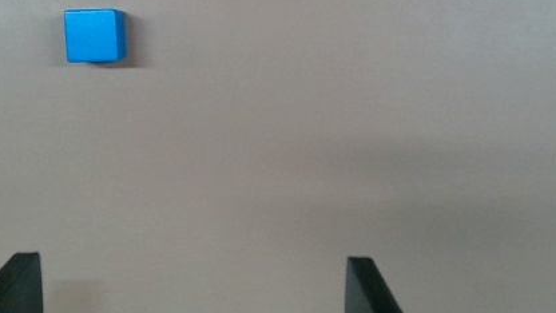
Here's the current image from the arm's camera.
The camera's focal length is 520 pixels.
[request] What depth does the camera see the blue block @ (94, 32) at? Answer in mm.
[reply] 488 mm
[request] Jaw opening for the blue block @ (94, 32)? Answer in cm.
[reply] 5.5 cm
